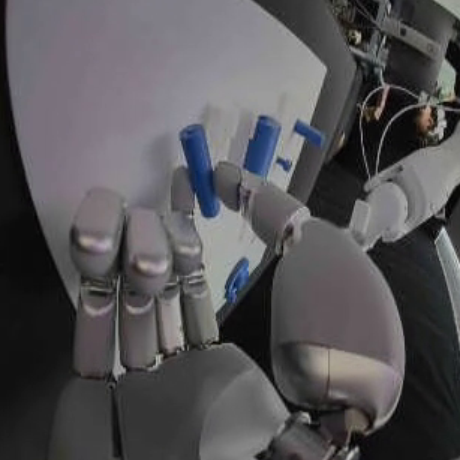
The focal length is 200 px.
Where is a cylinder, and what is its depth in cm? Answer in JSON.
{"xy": [261, 143], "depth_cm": 15.6}
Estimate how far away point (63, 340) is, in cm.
12.0
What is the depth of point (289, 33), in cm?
15.5
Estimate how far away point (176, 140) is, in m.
0.123
